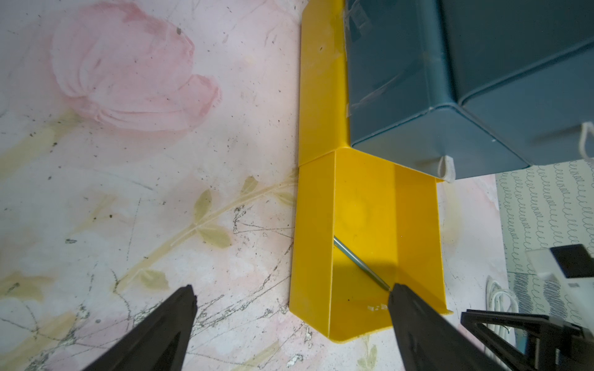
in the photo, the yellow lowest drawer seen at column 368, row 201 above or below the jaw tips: Above.
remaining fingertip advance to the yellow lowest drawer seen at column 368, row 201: 18.1 centimeters.
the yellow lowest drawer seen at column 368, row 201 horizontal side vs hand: Right.
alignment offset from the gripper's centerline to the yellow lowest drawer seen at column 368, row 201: Right 10.3 centimeters, down 6.5 centimeters.
